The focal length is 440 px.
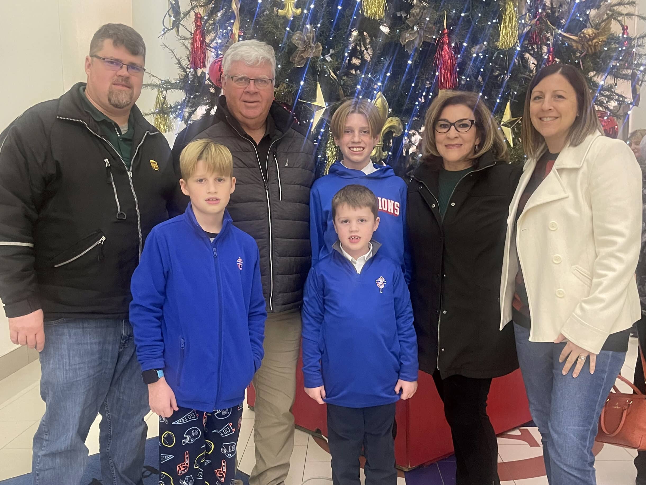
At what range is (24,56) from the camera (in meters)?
3.45

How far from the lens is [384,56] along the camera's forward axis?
2.27 meters

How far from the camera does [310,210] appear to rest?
1.80 metres

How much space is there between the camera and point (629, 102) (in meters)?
2.71

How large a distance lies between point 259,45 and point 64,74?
3027 millimetres

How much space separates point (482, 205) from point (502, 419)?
1495 mm

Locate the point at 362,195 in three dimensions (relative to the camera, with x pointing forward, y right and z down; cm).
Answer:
(157, 14, -17)

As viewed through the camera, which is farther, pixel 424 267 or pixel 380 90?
pixel 380 90

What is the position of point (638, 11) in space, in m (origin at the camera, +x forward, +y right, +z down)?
(4.67, 3.40, -2.49)

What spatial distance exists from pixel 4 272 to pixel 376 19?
1.81 meters

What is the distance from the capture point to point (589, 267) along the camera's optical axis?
126 centimetres

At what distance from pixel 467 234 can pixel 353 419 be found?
2.57ft

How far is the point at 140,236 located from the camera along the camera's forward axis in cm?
158

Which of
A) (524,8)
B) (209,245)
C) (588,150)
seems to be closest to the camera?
(588,150)

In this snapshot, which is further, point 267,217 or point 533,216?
point 267,217

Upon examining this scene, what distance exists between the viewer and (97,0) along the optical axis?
4.14 metres

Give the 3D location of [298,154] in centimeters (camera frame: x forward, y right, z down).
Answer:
(184, -10, -37)

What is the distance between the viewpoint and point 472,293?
59.9 inches

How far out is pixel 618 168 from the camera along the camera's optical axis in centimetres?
121

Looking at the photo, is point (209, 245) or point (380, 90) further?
point (380, 90)

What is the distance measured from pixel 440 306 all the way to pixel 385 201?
1.50 ft

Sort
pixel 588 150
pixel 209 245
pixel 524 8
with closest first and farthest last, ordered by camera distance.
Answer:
1. pixel 588 150
2. pixel 209 245
3. pixel 524 8

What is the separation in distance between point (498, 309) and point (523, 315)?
0.32 feet
